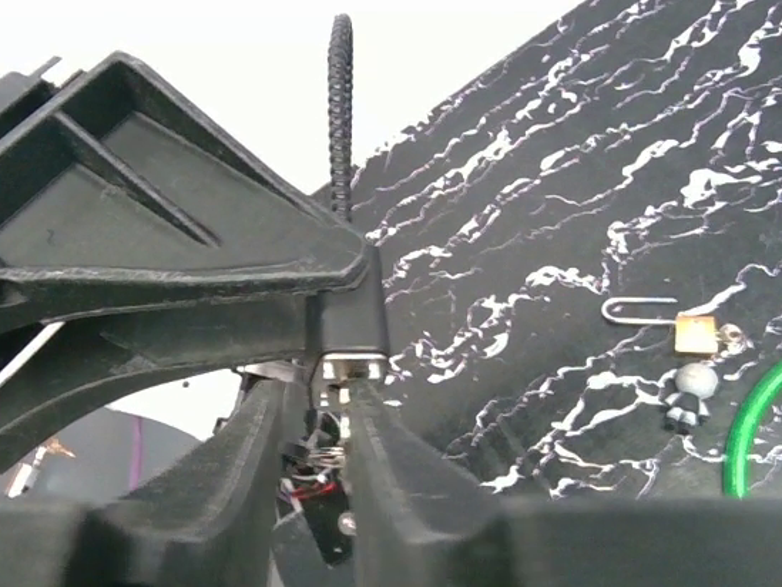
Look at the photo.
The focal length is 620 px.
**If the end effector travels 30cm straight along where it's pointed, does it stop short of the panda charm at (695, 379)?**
nope

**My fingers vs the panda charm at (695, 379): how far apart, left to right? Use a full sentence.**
Measured sideways from the fingers, the position of the panda charm at (695, 379) is 27.5cm to the right.

